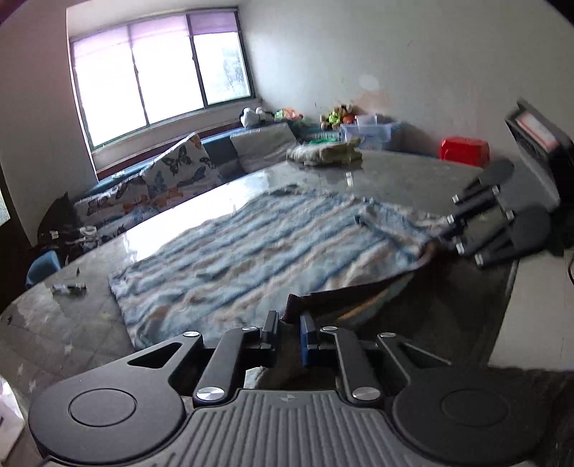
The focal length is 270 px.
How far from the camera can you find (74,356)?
239 mm

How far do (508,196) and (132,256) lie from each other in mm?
590

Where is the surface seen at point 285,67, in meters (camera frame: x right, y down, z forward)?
(-0.046, -1.976, 2.381)

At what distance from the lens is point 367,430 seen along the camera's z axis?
4.8 cm

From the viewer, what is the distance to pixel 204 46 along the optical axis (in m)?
2.329

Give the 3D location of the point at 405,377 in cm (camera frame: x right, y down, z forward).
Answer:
(3.3, 3.6, 6.5)

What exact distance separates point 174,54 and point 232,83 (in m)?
0.834

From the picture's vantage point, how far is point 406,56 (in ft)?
4.765

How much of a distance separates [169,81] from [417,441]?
3.250 meters

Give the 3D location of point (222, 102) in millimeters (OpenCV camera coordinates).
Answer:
(-788, -1767, 2757)

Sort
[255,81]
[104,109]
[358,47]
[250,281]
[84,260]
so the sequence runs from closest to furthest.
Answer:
[250,281]
[84,260]
[358,47]
[104,109]
[255,81]

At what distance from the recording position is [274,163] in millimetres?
2132

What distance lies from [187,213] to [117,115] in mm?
2543

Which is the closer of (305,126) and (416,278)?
(416,278)

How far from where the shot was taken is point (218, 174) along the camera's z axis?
2026 millimetres

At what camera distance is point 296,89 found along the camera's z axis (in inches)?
96.04

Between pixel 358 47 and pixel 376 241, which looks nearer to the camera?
pixel 376 241

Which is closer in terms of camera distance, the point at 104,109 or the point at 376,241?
the point at 376,241

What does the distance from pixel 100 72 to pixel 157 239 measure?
109.94 inches

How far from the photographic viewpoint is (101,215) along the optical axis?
1526 mm

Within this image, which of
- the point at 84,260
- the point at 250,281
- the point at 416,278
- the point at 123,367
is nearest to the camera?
the point at 123,367

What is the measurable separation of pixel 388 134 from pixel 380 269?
1791 millimetres

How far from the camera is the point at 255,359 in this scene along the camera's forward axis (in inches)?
3.89
